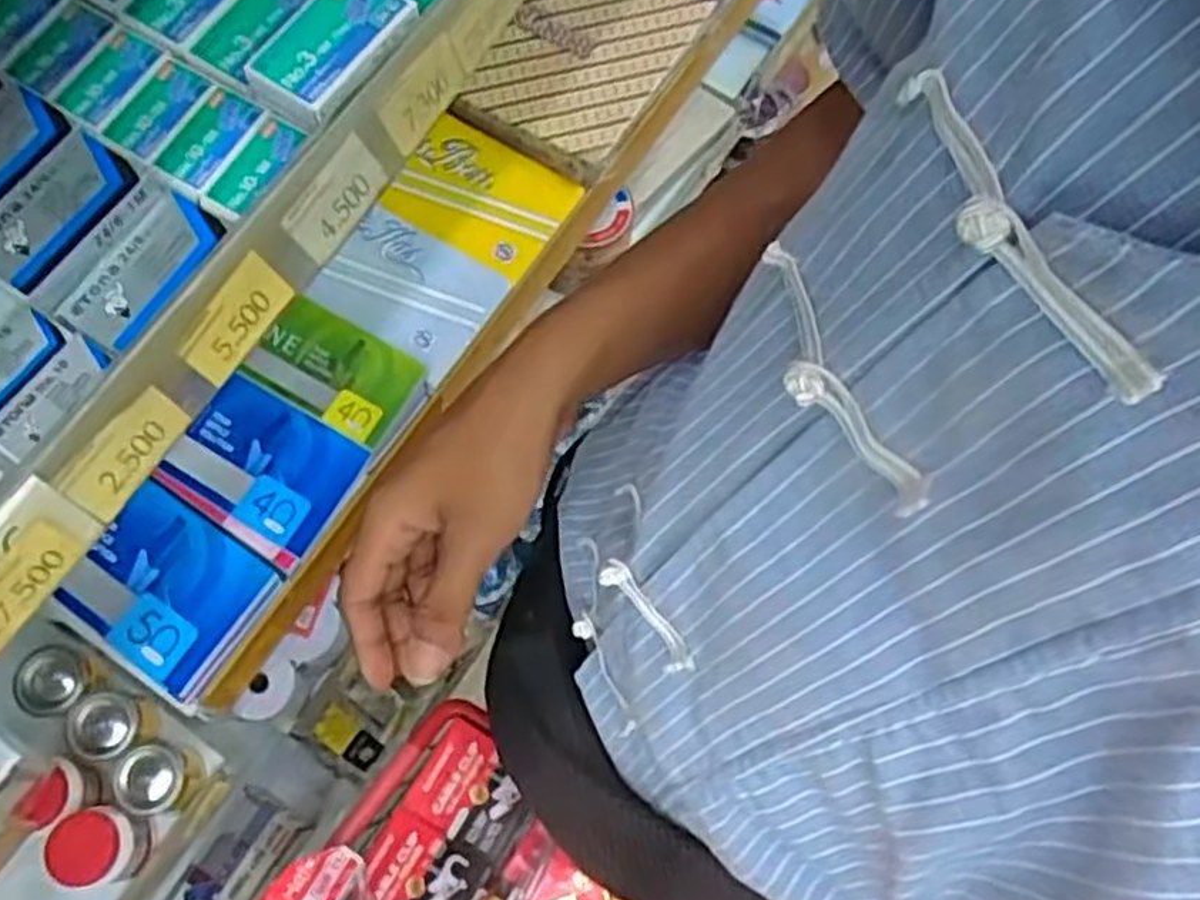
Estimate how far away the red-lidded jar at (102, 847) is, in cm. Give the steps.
Edges: (42, 847), (150, 847)
Physical span ≈ 8.6 cm
Apparent span = 150 - 42 = 108 px
Focal length ≈ 960 px
Distance from the camera = focal length · physical span / apparent span = 960 · 8.6 / 108 = 76.4 cm
